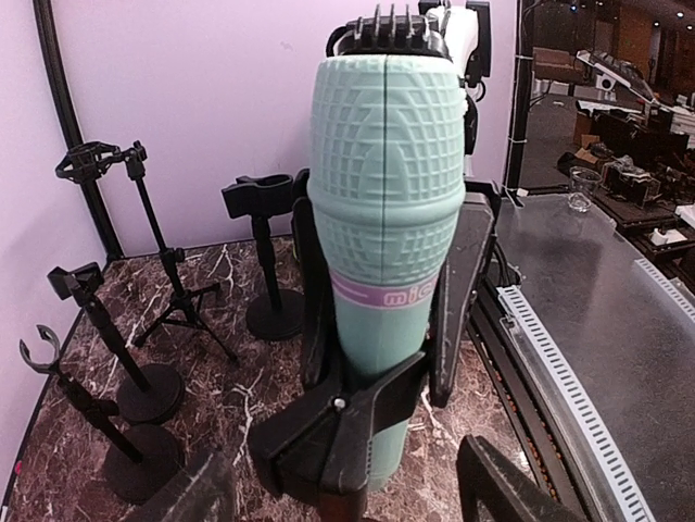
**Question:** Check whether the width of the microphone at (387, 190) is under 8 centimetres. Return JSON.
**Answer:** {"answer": true}

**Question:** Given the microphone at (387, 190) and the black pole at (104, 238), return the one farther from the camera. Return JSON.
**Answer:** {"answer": "black pole"}

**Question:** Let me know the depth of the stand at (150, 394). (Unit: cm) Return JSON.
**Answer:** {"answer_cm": 45.9}

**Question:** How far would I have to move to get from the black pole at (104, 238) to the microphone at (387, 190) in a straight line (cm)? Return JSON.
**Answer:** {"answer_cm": 92.1}

